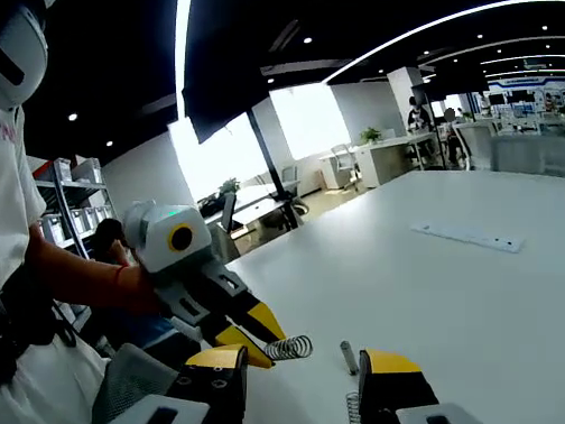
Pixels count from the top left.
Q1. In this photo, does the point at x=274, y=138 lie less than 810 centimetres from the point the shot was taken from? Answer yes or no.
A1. Yes

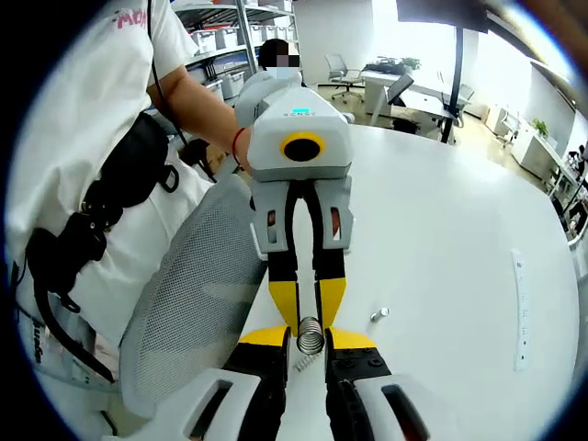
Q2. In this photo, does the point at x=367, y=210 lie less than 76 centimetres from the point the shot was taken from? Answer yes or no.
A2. Yes

